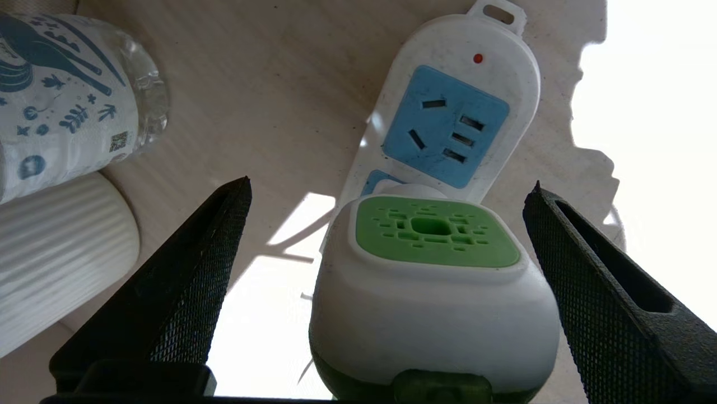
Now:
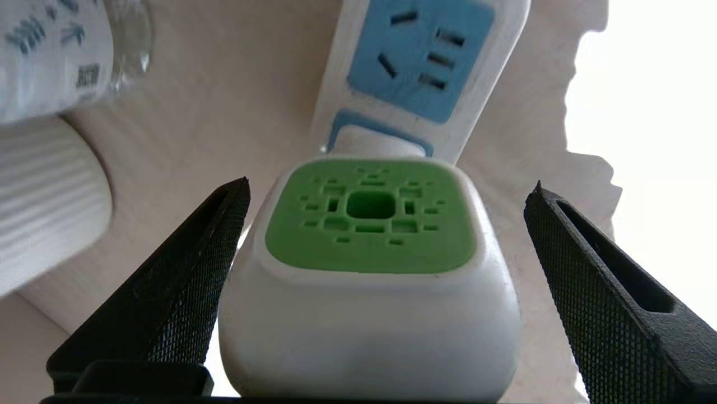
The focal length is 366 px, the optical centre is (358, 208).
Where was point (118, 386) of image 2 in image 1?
on the gripper
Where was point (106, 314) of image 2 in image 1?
on the gripper
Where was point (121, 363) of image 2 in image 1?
on the gripper
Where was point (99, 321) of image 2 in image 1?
on the gripper
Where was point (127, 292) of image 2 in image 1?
on the gripper
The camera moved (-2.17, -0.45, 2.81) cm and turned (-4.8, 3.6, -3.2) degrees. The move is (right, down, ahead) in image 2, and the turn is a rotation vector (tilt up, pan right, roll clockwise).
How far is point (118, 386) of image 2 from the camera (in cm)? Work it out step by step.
Match in image 1: it moves with the camera, so can't triangulate
Estimated depth ≈ 6.5 cm
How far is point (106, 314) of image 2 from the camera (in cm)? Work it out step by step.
Match in image 1: it moves with the camera, so can't triangulate
Estimated depth ≈ 8.1 cm
